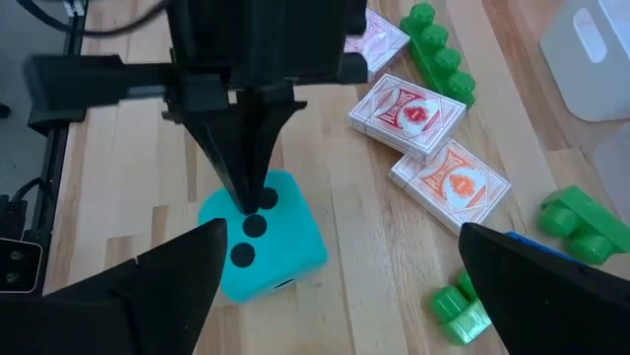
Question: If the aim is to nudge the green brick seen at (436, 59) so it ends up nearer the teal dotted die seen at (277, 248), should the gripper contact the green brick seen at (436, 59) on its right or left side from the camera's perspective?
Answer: right

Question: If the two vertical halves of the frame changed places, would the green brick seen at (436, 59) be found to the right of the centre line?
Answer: no

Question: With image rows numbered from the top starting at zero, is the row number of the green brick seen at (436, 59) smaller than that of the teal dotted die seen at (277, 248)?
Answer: yes

